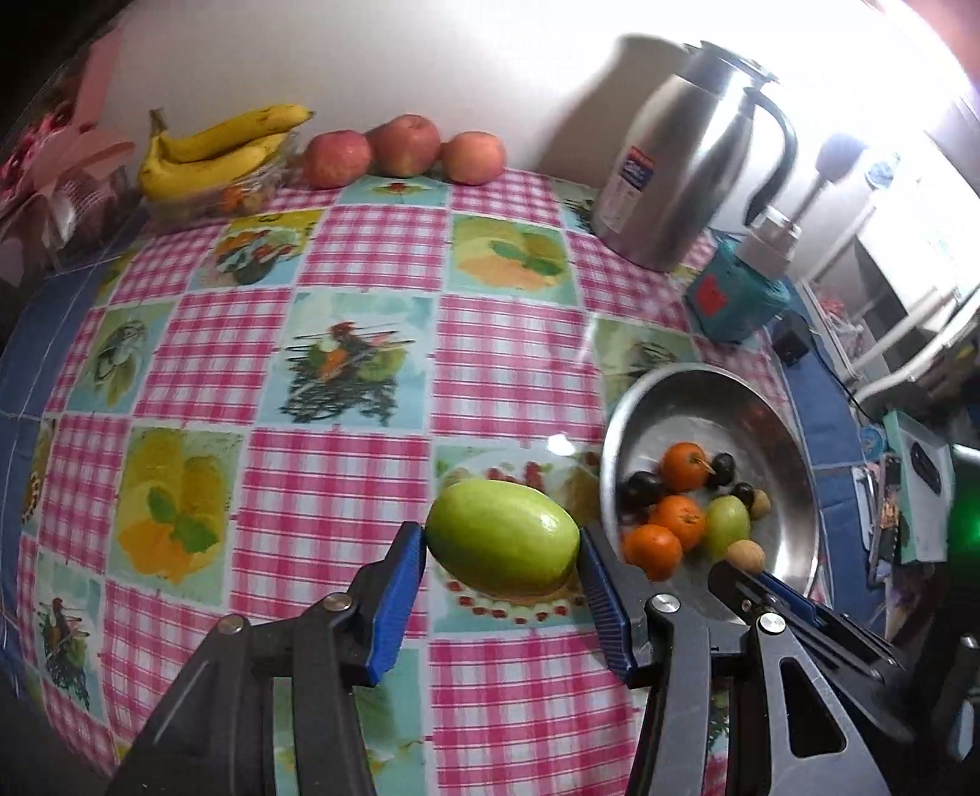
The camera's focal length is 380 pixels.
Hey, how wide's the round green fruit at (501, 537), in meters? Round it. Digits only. 0.05
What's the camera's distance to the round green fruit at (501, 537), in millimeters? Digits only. 101
